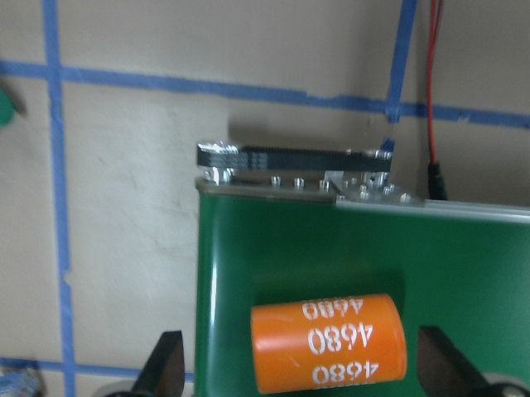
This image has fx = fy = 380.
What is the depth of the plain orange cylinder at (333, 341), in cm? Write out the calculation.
Actual size ≈ 8.5 cm
Opposite edges: (252, 350), (403, 335)
Size in the image = √((403 − 252)² + (350 − 335)²) = 152 px
Distance from the camera = focal length × actual size / size in the image = 380 × 8.5 / 152 = 21.2 cm
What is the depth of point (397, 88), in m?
0.287
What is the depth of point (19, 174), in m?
0.299
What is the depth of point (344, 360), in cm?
21.3
